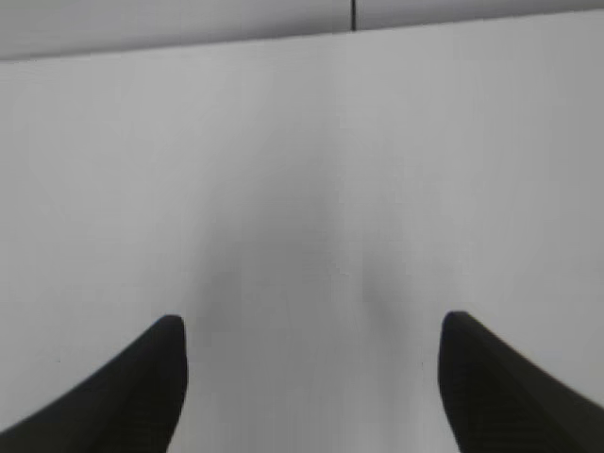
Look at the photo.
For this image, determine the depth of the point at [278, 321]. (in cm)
It's about 23.1 cm away.
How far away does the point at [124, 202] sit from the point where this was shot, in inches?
About 10.7 in from the camera.
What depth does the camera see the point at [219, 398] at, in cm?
Its depth is about 22.0 cm.
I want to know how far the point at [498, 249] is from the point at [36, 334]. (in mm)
About 241 mm apart.
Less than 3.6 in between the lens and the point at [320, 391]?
nope
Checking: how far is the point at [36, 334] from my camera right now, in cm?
I'd say 24.5 cm.
